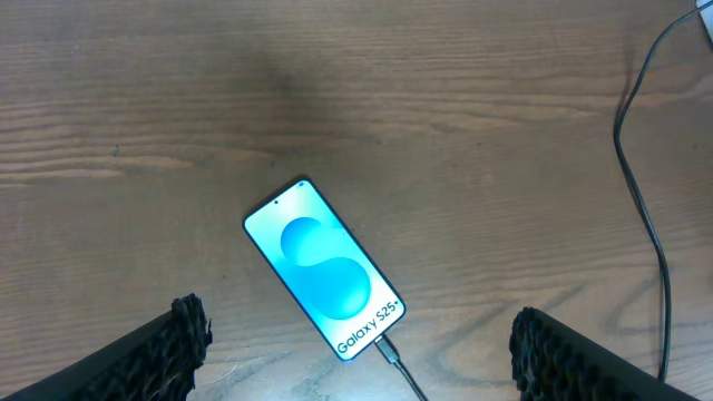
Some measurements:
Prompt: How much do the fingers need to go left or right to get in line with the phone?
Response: 1.5 cm to the left

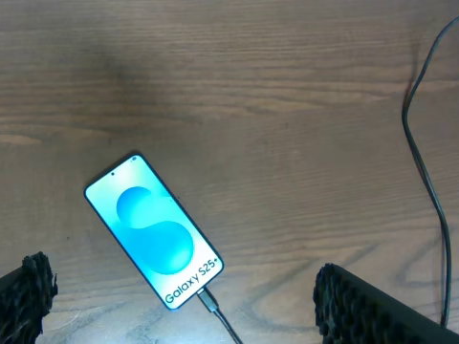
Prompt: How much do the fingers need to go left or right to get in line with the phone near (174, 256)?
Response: 1.0 cm to the left

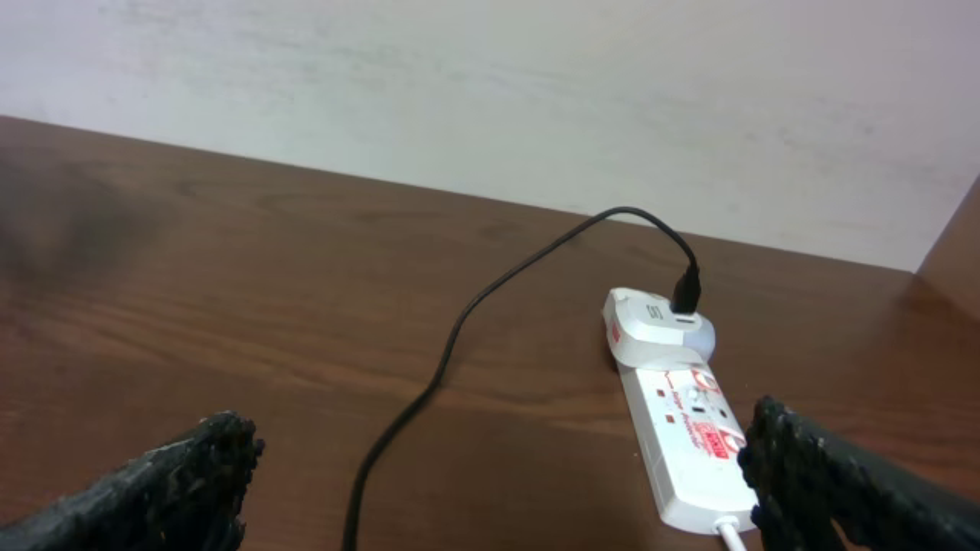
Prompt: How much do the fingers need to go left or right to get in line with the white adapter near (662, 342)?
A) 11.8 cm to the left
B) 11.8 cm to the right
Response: B

